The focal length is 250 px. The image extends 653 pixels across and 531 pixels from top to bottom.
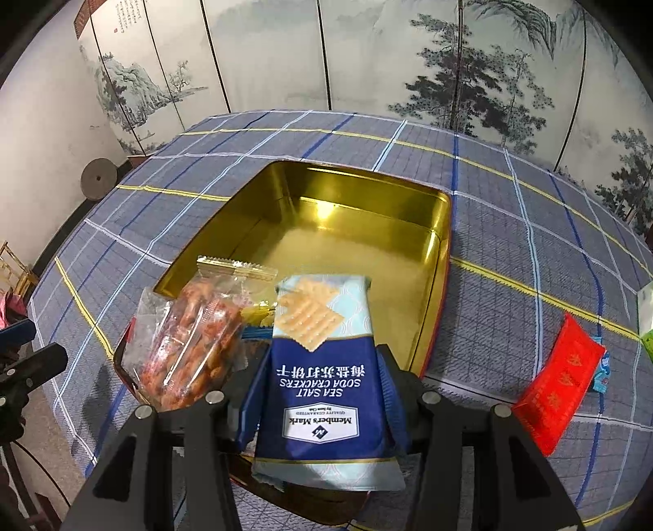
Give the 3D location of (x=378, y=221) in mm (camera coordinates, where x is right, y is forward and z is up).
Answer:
(54, 231, 58)

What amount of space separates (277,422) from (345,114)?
531mm

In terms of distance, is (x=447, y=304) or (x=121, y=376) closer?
(x=121, y=376)

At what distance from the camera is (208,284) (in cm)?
12.8

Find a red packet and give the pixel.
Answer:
(559, 380)

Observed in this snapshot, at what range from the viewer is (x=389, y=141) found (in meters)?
0.337

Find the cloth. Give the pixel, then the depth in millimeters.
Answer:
[510,286], 179 millimeters

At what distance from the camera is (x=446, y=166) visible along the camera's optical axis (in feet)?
0.954

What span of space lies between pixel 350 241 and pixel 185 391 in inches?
6.94

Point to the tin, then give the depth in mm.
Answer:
(347, 213), 241 mm

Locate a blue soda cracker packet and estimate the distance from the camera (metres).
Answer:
(323,368), 0.104 metres

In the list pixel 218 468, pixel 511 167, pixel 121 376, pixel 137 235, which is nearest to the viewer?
pixel 218 468

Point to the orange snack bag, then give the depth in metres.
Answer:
(192, 339), 0.110 metres

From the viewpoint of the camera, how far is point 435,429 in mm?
59

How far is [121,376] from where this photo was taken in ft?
0.375

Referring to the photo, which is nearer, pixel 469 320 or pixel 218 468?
pixel 218 468

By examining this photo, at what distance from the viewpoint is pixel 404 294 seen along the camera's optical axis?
0.186 metres

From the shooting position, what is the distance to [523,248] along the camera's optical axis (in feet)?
0.658

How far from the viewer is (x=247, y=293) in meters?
0.124

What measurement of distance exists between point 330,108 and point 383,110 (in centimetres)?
22.8

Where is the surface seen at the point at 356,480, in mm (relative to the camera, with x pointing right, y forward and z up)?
(13, 71, -73)
